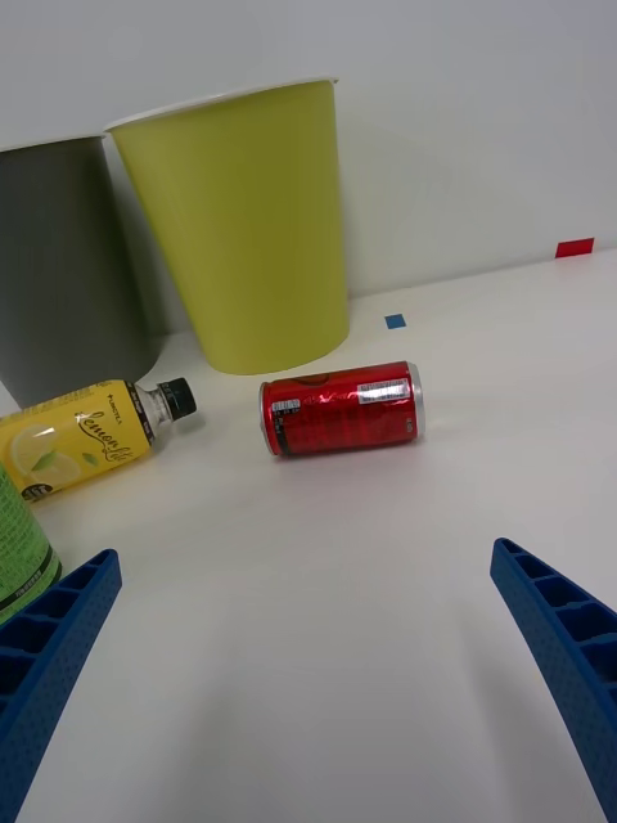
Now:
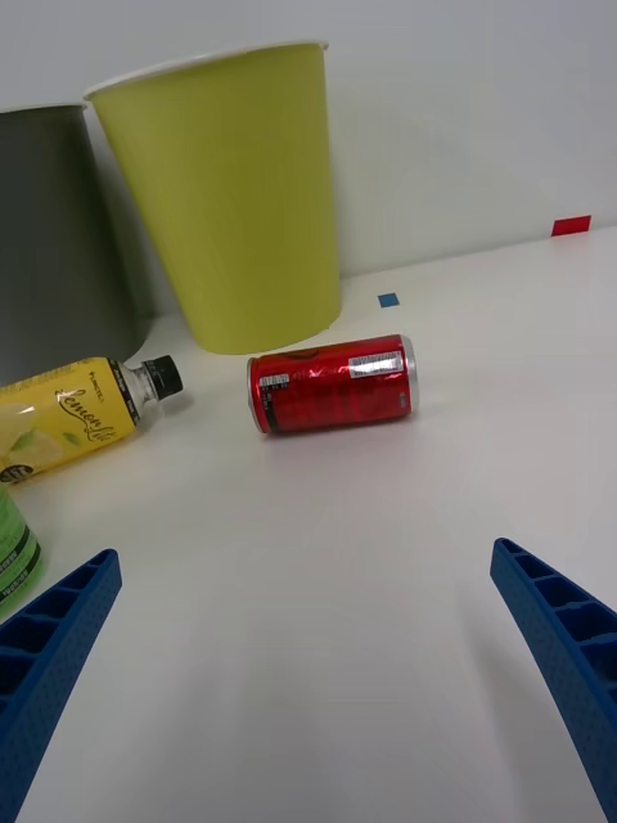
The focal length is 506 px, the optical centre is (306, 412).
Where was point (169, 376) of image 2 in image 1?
[183, 397]
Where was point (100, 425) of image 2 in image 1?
[118, 445]
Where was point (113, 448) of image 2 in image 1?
[129, 467]
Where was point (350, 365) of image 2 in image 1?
[358, 391]
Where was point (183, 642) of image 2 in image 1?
[199, 659]
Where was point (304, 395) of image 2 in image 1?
[314, 419]
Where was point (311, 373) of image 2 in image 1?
[321, 399]
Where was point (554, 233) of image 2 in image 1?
[558, 255]
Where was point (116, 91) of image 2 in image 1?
[136, 127]
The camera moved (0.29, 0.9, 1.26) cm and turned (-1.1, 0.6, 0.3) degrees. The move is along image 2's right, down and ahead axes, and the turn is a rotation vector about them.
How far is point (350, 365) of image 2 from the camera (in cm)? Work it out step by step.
Match in image 1: (358, 391)
Lens distortion: small
Without the rotation = (358, 391) rotated by (1.1, -0.6, -0.3) degrees = (353, 381)
Shift in y = 381 - 365 = 16 px
Pixels from centre = 381 - 412 = -31 px
Depth = (focal length * move down - pixels from centre * move ahead) / shift = (506 * 0.9 - (-31) * 1.26) / 16 = (455.4 - (-39.06)) / 16 = 494.46 / 16 = 30.9 cm
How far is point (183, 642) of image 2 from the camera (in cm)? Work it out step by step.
Match in image 1: (199, 659)
Lens distortion: small
Without the rotation = (199, 659) rotated by (1.1, -0.6, -0.3) degrees = (196, 648)
Shift in x = 196 - 183 = 13 px
Pixels from centre = 196 - 306 = -110 px
Depth = (focal length * move right - pixels from centre * move ahead) / shift = (506 * 0.29 - (-110) * 1.26) / 13 = (146.74 - (-138.6)) / 13 = 285.34 / 13 = 21.9 cm
